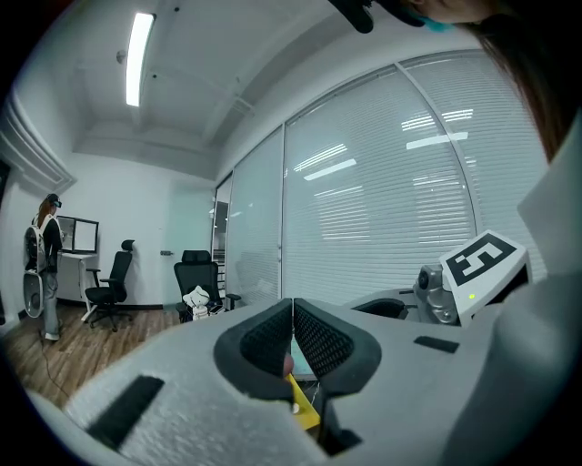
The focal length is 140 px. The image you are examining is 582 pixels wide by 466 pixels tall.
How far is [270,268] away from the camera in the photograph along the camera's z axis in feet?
3.527

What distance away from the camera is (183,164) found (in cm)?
210.0

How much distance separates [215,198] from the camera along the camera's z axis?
2.572 meters

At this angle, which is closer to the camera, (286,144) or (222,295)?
(286,144)

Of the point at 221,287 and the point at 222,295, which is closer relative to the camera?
the point at 222,295

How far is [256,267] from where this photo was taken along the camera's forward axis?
1.207m

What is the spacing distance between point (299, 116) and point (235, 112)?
73.93 inches

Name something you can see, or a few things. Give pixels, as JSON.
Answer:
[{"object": "yellow box", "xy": [305, 412]}]

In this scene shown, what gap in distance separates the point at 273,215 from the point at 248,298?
0.875m

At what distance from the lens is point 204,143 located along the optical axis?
2.411 meters

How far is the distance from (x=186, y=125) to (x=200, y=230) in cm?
220.6

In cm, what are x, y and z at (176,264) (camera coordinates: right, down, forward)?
(-127.3, 36.6, 124.9)

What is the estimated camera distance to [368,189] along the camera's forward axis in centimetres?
64.3

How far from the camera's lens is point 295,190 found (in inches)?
39.11

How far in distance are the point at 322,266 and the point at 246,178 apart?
1350 mm

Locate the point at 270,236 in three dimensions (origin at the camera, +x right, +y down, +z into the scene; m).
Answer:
(-0.170, 0.038, 1.114)

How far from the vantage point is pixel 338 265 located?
0.719 m

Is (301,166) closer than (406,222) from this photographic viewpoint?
No
